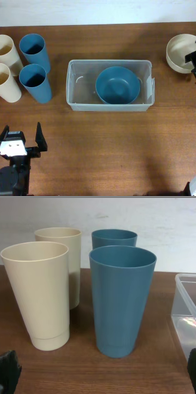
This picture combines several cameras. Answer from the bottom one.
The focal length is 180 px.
What's the distance from the claw tips to the cream cup at pixel (x=39, y=296)?
17.3 cm.
Is the blue cup at pixel (x=121, y=298) located on the left relative to the gripper in this image? True or false?
False.
Compute the distance along the gripper's forward axis from the finger tips to the blue cup at pixel (x=121, y=298).
13.1 cm.
